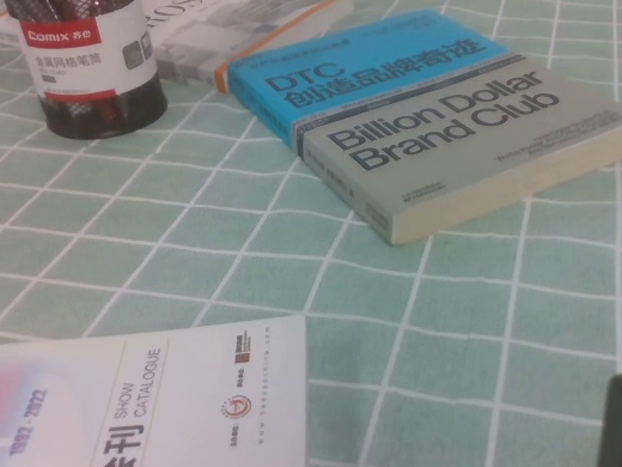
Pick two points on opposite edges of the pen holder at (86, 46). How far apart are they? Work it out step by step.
True size ≈ 7.7 cm
Edge pixels: (32, 74), (150, 44)
Apparent size = √((150 - 32)² + (74 - 44)²) = 122 px
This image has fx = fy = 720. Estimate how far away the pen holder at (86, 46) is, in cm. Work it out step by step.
Distance = focal length · true size / apparent size = 720 · 7.7 / 122 = 45.4 cm
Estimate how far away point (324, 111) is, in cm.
44.6
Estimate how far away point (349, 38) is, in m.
0.528
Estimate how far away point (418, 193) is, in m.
0.374
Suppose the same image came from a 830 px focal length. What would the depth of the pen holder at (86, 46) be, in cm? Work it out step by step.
Distance = focal length · true size / apparent size = 830 · 7.7 / 122 = 52.4 cm
